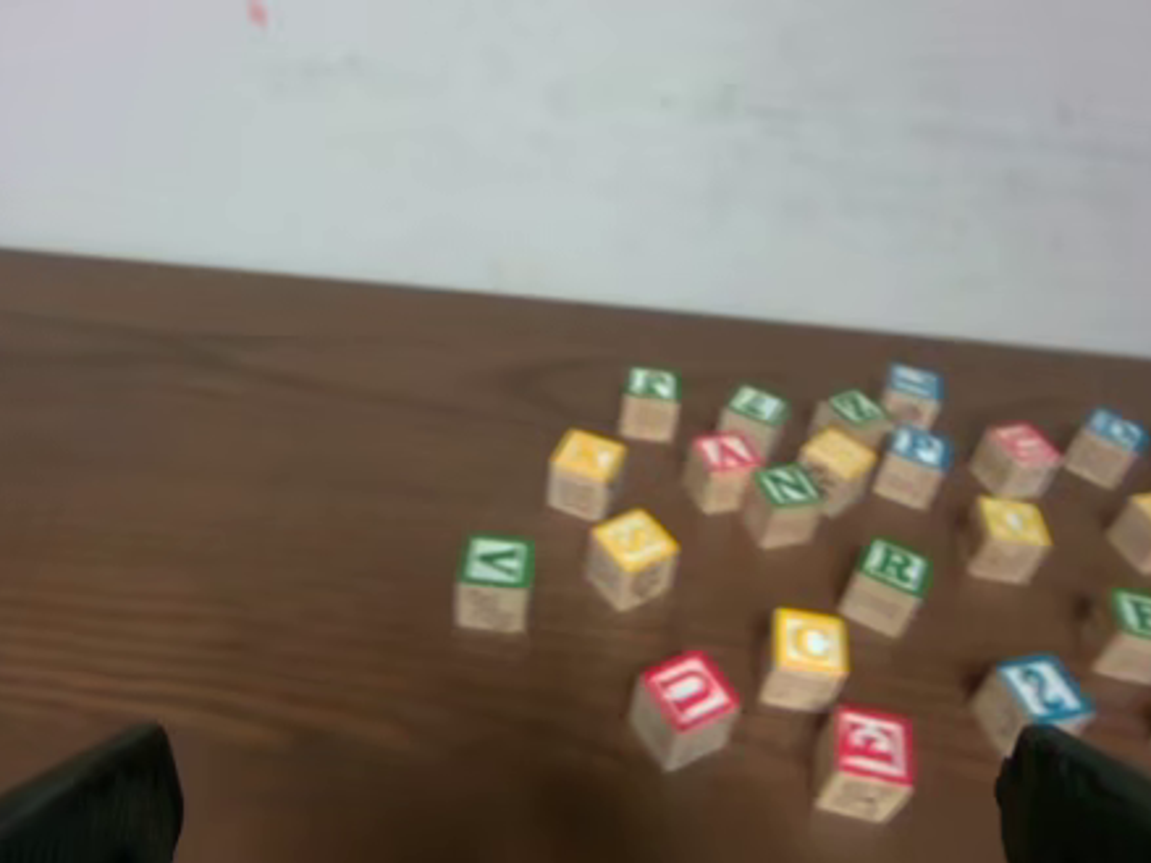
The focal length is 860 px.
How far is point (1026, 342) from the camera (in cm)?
61.5
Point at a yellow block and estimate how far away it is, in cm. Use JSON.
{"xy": [585, 455], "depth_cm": 43.2}
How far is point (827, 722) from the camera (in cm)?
34.1
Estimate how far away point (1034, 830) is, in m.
0.085
